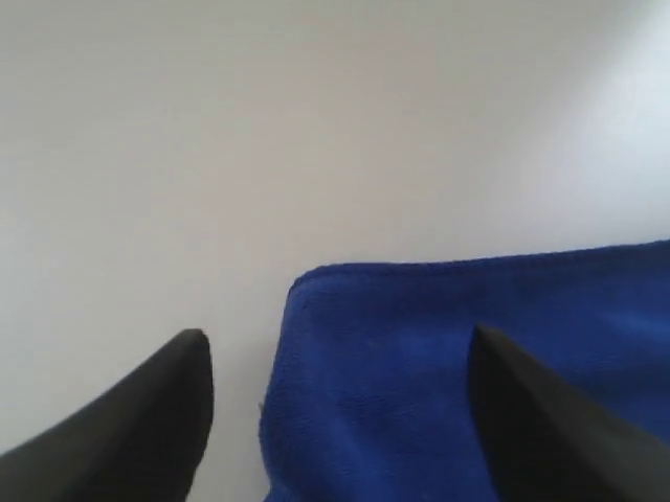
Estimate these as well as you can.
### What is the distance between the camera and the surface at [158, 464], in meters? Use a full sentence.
Measured from the camera, the surface at [158, 464] is 0.089 meters away.

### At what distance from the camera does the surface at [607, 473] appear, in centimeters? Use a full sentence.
The z-distance from the camera to the surface at [607, 473] is 6.5 centimeters.

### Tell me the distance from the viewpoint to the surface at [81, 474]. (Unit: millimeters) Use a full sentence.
The surface at [81, 474] appears at a camera distance of 64 millimeters.

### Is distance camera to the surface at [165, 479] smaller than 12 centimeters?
yes

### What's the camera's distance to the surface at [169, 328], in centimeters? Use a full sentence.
From the lens, the surface at [169, 328] is about 20.7 centimeters away.

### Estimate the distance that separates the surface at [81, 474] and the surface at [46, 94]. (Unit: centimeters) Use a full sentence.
The direct distance between the surface at [81, 474] and the surface at [46, 94] works out to 23.4 centimeters.

